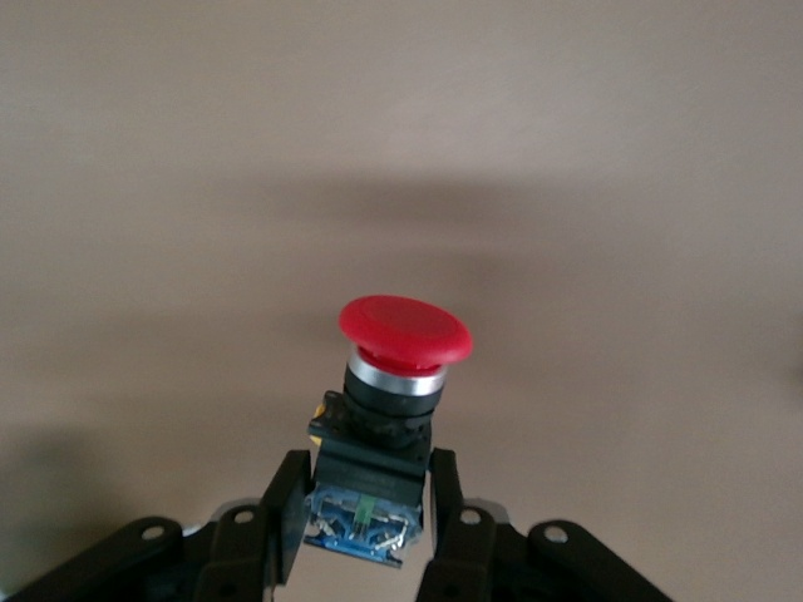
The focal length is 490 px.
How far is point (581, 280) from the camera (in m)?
0.356
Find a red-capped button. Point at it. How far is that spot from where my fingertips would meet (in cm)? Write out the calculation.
Where the fingertips would meet: at (372, 479), depth: about 16.4 cm
Red-capped button: at (408, 337), depth: about 14.1 cm
Ahead = object depth - fingertip depth = 14.1 - 16.4 = -2.3 cm
Right of the fingertips: about 1.2 cm
Down from the fingertips: about -5.0 cm
Distance = sqrt(ahead^2 + right^2 + down^2) = sqrt((-2.3)^2 + 1.2^2 + (-5.0)^2) = 5.6 cm
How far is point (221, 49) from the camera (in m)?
0.334
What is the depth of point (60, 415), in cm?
44.5
